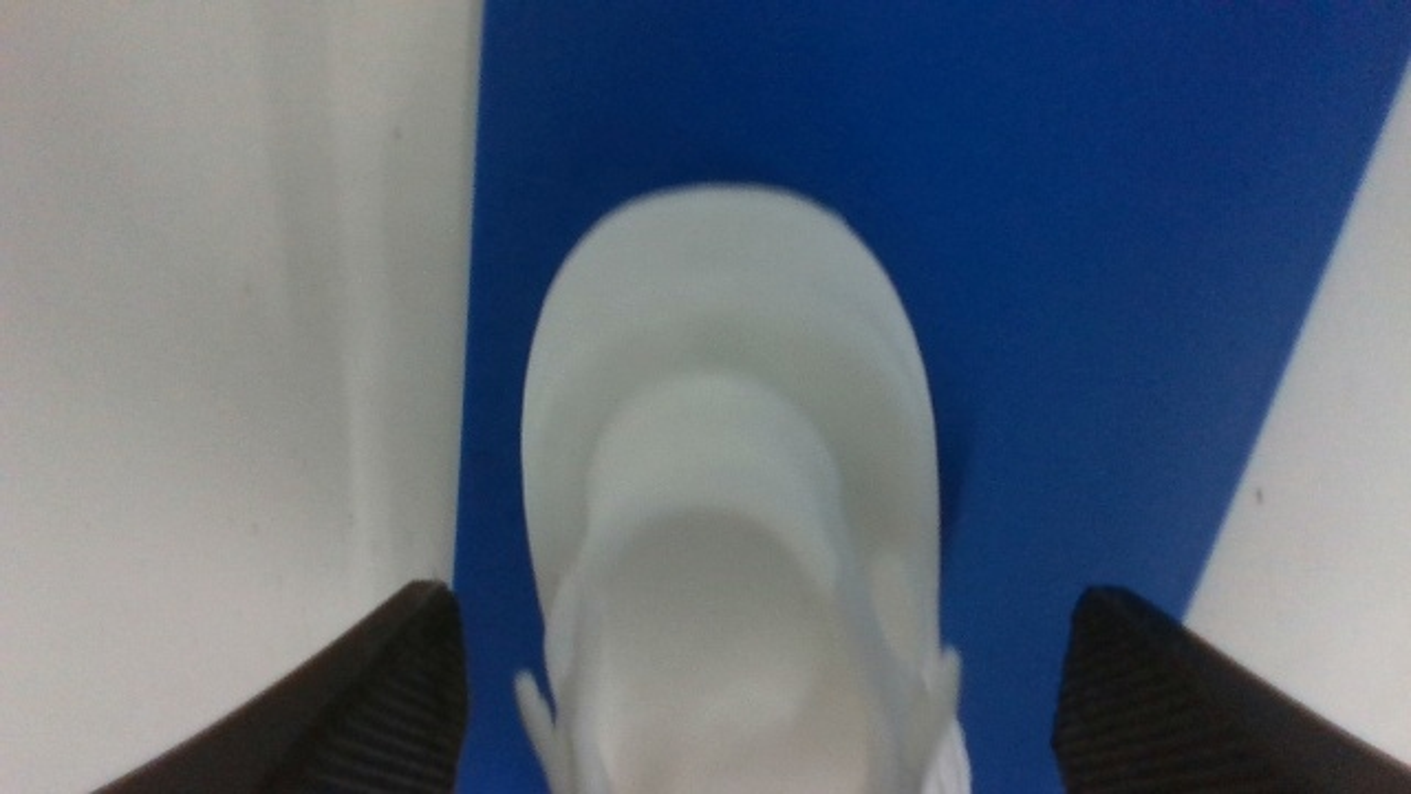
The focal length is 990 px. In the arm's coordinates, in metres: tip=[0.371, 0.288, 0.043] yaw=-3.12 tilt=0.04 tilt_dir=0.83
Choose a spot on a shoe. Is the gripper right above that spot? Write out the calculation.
Shoe: pixel (739, 508)
Where the gripper would land: (751, 601)
Error right in the image ~ -0.002 m
Error up in the image ~ 0.013 m
Image right, in the arm's axes = (cos(yaw), sin(yaw)) = (cos(-3.12), sin(-3.12)) = (-1.000, -0.022)
Image up, in the arm's axes = (-sin(yaw), cos(yaw)) = (0.022, -1.000)
Move = error right * image right + error up * image up = -0.002 * (-1.000, -0.022) + 0.013 * (0.022, -1.000) = (0.002, -0.013) m
Target = tip + move = (0.371, 0.288) + (0.002, -0.013) = (0.373, 0.275) m
Length of the move = sqrt(0.002**2 + (-0.013)**2) = 0.013 m
Lined up (within 0.02 m)? 0.013 < 0.02, so yes
